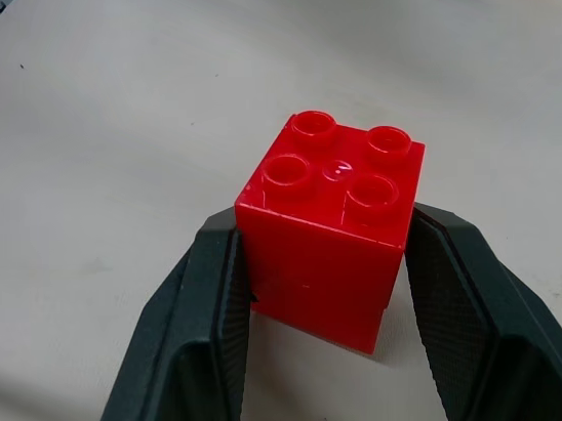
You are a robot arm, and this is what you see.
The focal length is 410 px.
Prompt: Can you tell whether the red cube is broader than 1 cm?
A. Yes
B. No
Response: A. Yes

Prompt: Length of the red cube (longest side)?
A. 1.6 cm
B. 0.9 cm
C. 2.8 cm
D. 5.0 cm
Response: D. 5.0 cm

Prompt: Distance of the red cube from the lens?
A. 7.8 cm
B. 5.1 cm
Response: A. 7.8 cm

